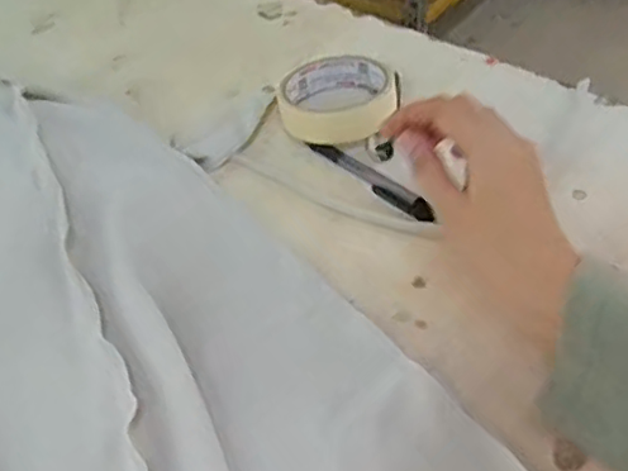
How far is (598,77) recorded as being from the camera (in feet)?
7.270

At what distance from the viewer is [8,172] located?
1.602ft

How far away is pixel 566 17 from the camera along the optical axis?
6.762 feet

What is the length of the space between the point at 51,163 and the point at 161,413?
0.200 meters

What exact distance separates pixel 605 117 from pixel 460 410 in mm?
265

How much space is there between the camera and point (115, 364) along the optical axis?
0.415 meters

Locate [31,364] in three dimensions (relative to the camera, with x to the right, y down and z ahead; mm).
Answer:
(-163, 74, 422)

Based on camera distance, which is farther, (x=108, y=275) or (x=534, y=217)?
(x=108, y=275)

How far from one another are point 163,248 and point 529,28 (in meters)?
1.838

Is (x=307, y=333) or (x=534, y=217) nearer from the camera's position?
(x=534, y=217)

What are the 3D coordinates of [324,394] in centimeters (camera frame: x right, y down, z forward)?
(0.6, 8.6, 38.8)

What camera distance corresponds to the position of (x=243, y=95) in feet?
1.908

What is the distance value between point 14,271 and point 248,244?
0.145 meters

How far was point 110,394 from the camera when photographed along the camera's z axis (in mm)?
403

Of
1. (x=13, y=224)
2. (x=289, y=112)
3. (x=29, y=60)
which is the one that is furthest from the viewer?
(x=29, y=60)

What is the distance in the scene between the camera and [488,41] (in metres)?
2.035

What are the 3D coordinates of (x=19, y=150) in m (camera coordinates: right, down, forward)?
(-0.201, -0.059, 0.500)

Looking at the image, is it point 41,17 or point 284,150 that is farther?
point 41,17

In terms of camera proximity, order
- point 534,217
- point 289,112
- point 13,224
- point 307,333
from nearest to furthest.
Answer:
point 534,217, point 307,333, point 13,224, point 289,112

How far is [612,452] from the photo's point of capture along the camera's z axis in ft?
1.141

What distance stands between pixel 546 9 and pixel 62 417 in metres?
1.946

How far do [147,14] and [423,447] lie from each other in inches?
19.52

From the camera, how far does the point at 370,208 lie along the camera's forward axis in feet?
1.575
